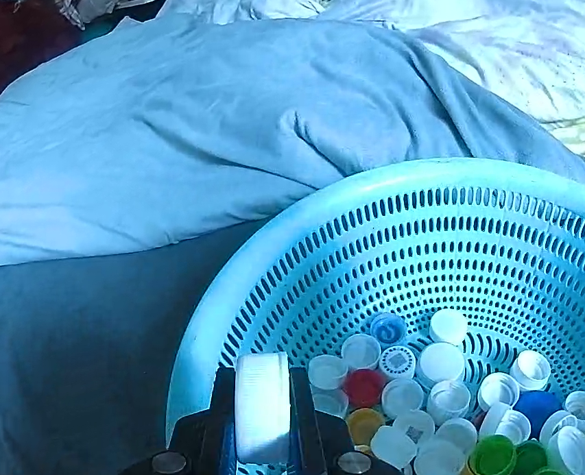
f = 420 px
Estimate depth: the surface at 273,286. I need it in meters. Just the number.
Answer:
0.296
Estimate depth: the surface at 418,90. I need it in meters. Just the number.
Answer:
0.481
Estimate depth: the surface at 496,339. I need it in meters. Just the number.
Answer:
0.317
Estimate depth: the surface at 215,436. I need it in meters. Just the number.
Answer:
0.084
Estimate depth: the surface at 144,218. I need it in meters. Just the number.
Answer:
0.500
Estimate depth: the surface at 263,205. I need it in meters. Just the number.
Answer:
0.484
